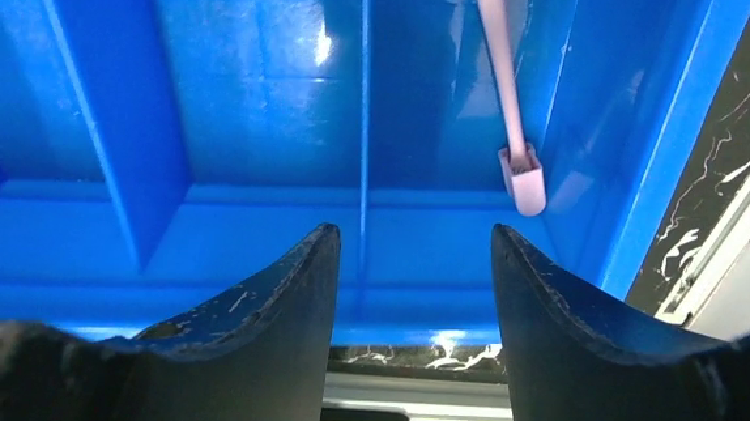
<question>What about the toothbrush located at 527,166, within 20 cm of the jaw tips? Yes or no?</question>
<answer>Yes.</answer>
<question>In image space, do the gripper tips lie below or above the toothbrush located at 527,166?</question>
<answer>Below.</answer>
